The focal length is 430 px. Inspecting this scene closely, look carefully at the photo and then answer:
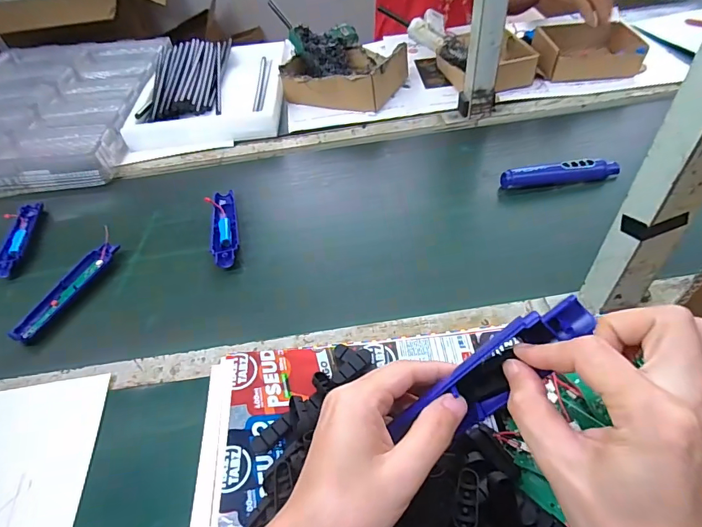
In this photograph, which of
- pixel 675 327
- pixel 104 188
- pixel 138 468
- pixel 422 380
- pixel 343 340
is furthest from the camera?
pixel 104 188

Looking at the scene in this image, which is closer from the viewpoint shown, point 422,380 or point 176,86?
point 422,380

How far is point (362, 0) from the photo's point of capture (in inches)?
48.55

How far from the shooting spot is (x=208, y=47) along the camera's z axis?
1015 millimetres

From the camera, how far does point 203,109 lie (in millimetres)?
850

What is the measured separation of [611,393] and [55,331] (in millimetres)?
614

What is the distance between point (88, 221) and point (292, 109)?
1.398 feet

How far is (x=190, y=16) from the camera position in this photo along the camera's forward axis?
2143 mm

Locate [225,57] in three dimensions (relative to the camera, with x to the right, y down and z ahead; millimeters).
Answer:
(-287, -470, 982)

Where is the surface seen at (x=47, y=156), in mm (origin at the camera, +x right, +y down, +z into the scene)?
(-541, -191, 753)

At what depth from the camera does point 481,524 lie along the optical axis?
1.039ft

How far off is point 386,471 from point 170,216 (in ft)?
1.934

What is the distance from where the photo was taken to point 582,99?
0.818 metres

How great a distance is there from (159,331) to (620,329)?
1.859ft

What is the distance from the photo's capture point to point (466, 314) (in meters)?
0.504

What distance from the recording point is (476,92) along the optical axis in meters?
0.763

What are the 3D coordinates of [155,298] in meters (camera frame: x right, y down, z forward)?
(-0.279, 0.050, 0.603)

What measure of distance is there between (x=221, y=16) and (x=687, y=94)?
228.4 centimetres

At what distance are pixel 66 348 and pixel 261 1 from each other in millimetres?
2101

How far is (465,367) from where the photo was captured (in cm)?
25.9

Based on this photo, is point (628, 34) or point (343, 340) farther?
point (628, 34)

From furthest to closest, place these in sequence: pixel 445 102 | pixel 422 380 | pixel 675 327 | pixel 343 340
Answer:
1. pixel 445 102
2. pixel 343 340
3. pixel 422 380
4. pixel 675 327

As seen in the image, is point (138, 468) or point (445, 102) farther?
point (445, 102)
